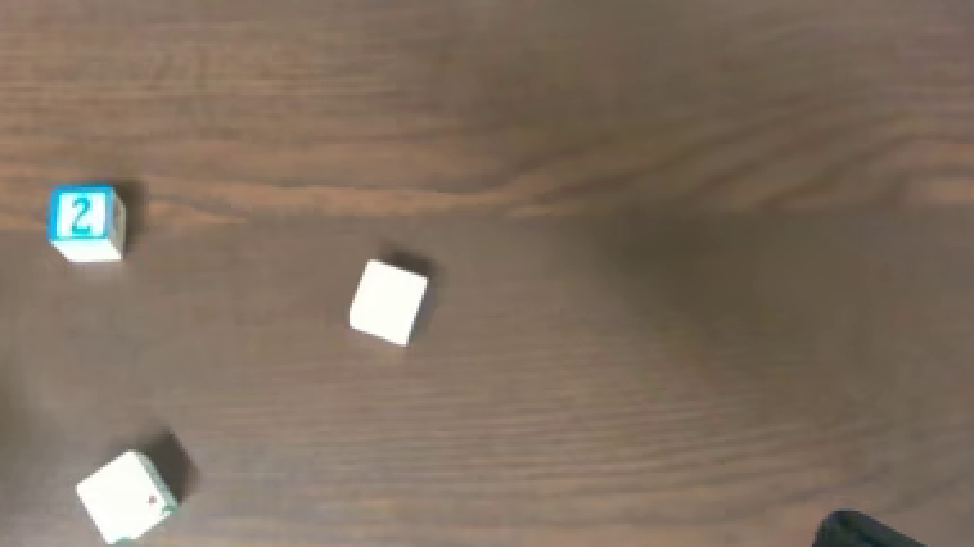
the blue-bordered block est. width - 4 cm.
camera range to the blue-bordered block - 42 cm.
